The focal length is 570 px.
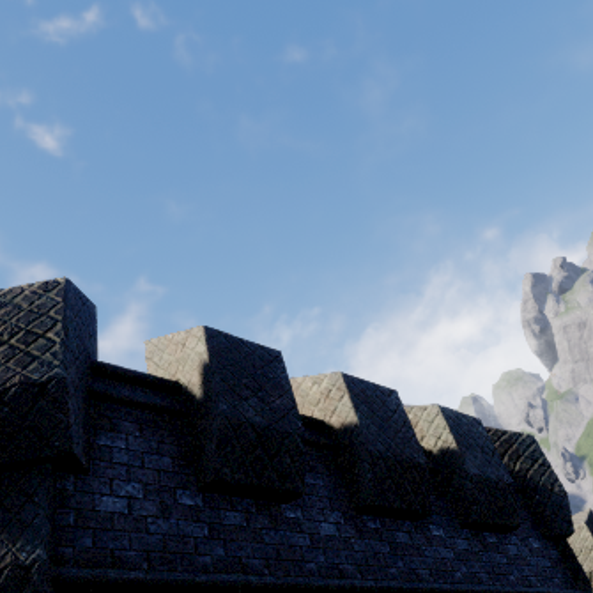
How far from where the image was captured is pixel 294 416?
23.2 ft

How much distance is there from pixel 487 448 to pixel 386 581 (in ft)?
12.8

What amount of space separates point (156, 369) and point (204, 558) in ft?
7.91

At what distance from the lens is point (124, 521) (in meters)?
5.16

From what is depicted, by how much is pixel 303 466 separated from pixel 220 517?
1251 mm

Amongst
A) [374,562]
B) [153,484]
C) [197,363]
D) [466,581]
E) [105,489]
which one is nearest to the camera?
[105,489]

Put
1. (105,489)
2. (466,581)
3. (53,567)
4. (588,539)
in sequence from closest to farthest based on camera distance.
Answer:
1. (53,567)
2. (105,489)
3. (466,581)
4. (588,539)

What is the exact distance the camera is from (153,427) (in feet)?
19.7

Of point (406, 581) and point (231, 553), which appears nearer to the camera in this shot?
point (231, 553)

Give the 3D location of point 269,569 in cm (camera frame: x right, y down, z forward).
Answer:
(-34, 282, 616)

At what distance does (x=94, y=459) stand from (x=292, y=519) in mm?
2598

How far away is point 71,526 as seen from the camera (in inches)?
187

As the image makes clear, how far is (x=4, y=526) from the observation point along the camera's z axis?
4414 mm

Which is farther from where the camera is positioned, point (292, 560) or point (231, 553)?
point (292, 560)

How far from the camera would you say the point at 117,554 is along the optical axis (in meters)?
4.94

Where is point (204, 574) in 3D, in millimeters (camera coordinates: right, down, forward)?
(-912, 2597, 5457)

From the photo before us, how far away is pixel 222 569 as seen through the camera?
570 centimetres

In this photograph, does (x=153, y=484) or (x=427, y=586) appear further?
(x=427, y=586)

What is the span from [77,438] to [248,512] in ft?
7.57

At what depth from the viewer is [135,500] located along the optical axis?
5367mm

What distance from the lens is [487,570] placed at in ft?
30.5

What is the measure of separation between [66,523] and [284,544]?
2.62 m

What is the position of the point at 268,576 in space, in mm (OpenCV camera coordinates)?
(-356, 2833, 6041)
